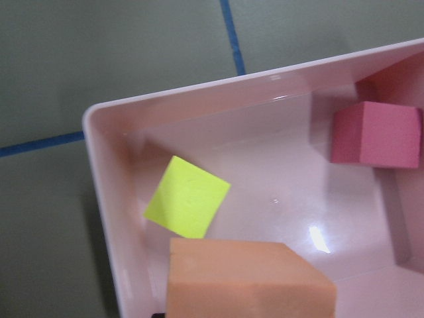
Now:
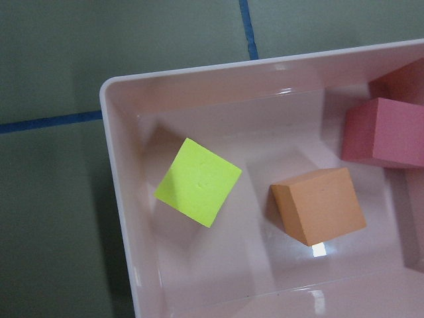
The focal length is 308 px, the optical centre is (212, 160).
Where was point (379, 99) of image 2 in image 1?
[366, 103]
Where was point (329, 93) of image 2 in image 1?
[316, 95]
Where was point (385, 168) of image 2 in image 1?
[374, 168]
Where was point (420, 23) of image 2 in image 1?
[405, 18]
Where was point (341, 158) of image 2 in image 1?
[330, 161]
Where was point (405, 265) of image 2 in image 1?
[396, 264]
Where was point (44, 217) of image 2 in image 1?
[39, 238]
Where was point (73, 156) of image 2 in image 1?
[63, 176]
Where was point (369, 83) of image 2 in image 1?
[356, 83]
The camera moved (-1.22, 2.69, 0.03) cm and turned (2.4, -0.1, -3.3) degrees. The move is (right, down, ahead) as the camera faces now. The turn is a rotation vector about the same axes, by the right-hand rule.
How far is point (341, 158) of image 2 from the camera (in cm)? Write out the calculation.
In image 1: (330, 161)
Lens distortion: small
Corrected for the turn = (330, 161) rotated by (-2.4, 0.1, 3.3) degrees = (330, 181)
Shift in y = 181 − 158 = 23 px
Pixels from centre = 181 − 160 = 21 px
Depth = (focal length × move down − pixels from centre × move ahead) / shift = (308 × 2.69 − 21 × 0.03) / 23 = (828.52 − 0.63) / 23 = 827.89 / 23 = 36.0 cm
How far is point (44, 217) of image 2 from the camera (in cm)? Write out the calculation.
In image 1: (39, 238)
Lens distortion: small
Corrected for the turn = (39, 238) rotated by (-2.4, 0.1, 3.3) degrees = (33, 242)
Shift in y = 242 − 217 = 25 px
Pixels from centre = 242 − 160 = 82 px
Depth = (focal length × move down − pixels from centre × move ahead) / shift = (308 × 2.69 − 82 × 0.03) / 25 = (828.52 − 2.46) / 25 = 826.06 / 25 = 33.0 cm
